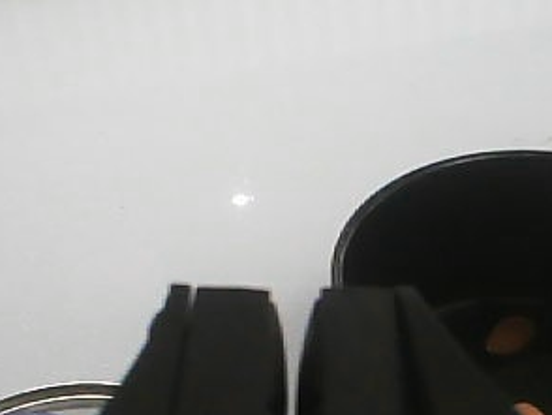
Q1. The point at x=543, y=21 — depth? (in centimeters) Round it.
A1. roughly 73 centimeters

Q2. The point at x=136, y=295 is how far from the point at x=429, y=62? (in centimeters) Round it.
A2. roughly 31 centimeters

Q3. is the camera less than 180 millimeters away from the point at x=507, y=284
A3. no

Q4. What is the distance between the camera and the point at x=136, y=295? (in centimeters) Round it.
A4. roughly 50 centimeters

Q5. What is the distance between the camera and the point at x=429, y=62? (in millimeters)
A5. roughly 685 millimeters

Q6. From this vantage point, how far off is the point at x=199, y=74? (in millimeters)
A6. roughly 695 millimeters

